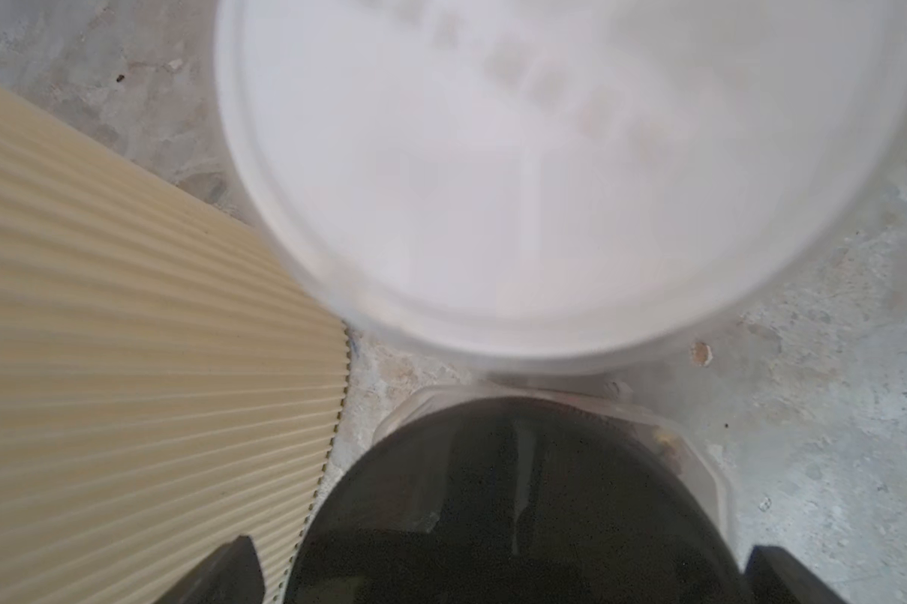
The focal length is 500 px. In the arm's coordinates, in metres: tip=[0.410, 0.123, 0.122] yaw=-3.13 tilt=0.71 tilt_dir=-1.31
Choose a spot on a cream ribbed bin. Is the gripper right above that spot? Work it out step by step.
Cream ribbed bin: pixel (147, 453)
Going straight down, the gripper lands at: (557, 482)
Error right in the image: about -0.087 m
Error up in the image: about 0.016 m
Image right, in the arm's axes = (cos(yaw), sin(yaw)) = (cos(-3.13), sin(-3.13)) = (-1.000, -0.012)
Image up, in the arm's axes = (-sin(yaw), cos(yaw)) = (0.012, -1.000)
Move = error right * image right + error up * image up = -0.087 * (-1.000, -0.012) + 0.016 * (0.012, -1.000) = (0.087, -0.015) m
Target = tip + move = (0.410, 0.123) + (0.087, -0.015) = (0.497, 0.108) m
Distance to move = sqrt(0.087^2 + (-0.015)^2) = 0.088 m
Lined up (within 0.02 m)? 0.088 >= 0.02, so no
